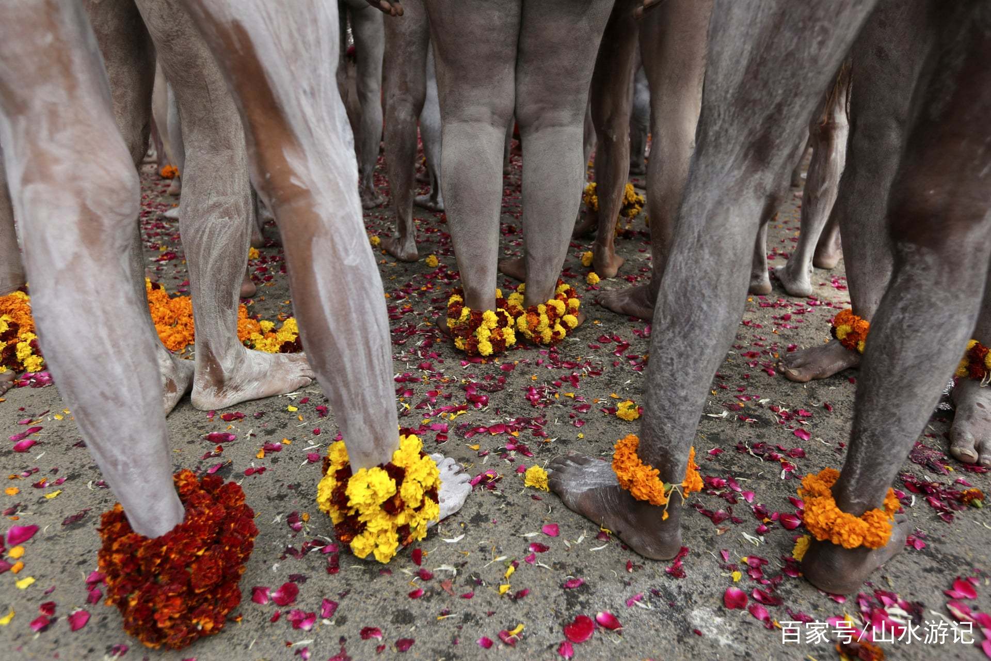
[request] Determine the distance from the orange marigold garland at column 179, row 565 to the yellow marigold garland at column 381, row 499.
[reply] About 24.1 cm apart.
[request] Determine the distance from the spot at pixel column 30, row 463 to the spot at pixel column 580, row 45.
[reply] About 120.4 cm apart.
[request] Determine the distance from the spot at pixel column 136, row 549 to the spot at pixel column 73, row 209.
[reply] About 39.0 cm apart.
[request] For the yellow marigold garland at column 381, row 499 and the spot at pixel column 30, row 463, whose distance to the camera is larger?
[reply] It would be the spot at pixel column 30, row 463.
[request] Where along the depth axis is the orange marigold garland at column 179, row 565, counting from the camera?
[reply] The orange marigold garland at column 179, row 565 sits about 79.0 cm away.
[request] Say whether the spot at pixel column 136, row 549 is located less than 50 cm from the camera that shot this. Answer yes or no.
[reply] No
